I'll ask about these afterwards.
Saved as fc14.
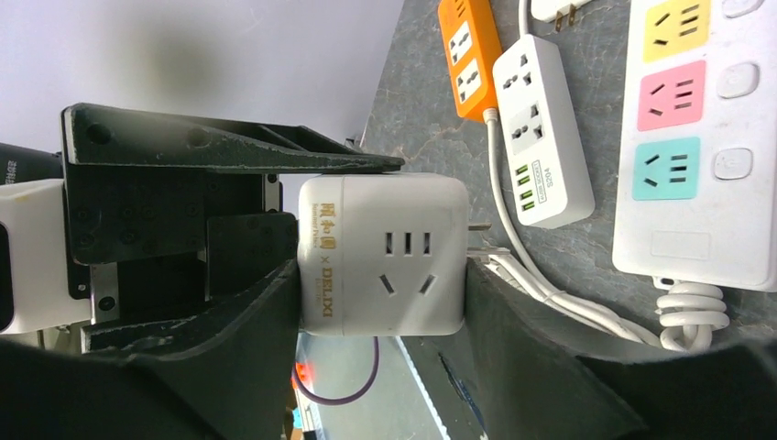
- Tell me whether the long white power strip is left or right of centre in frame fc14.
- Right.
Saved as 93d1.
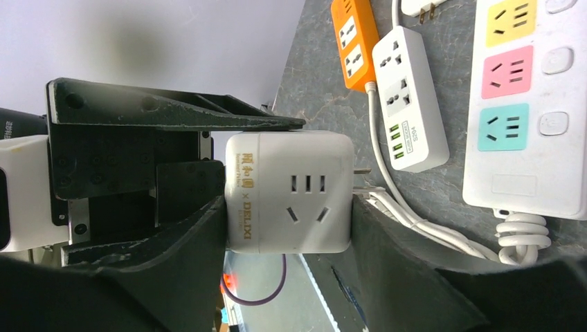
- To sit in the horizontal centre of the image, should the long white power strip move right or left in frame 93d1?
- Left.
